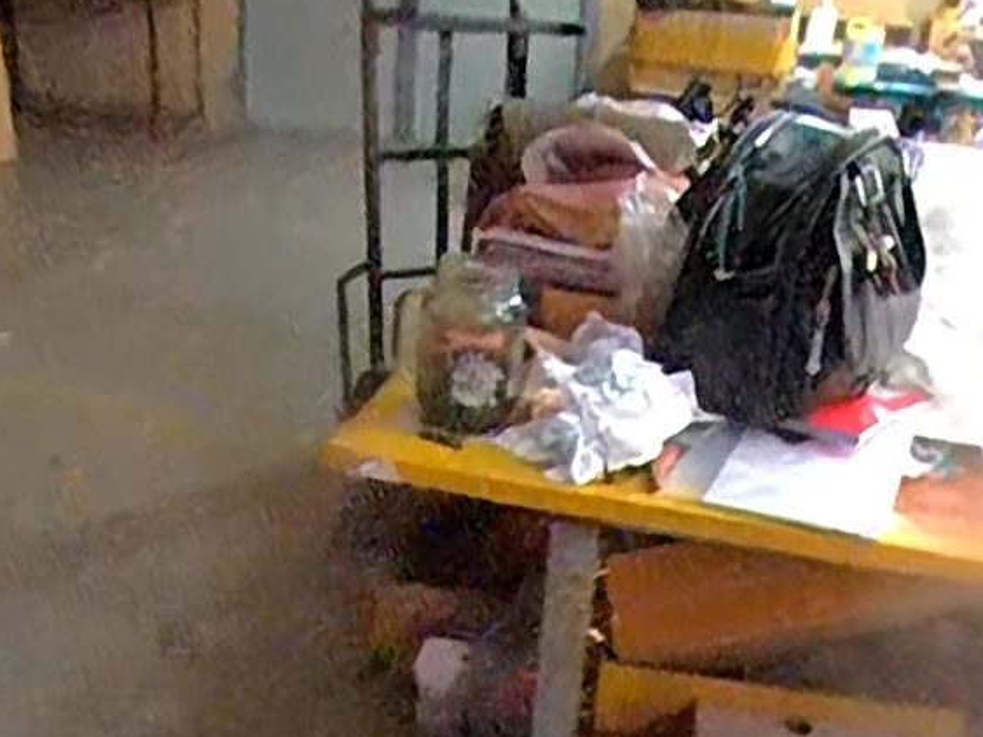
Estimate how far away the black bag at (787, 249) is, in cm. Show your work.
Opposite edges: (781, 109), (781, 424)
True span ≈ 26.4 cm
Span in pixels = 424 - 109 = 315 px
Focal length ≈ 1160 px
Distance = focal length * true span / span in pixels = 1160 * 26.4 / 315 = 97.2 cm
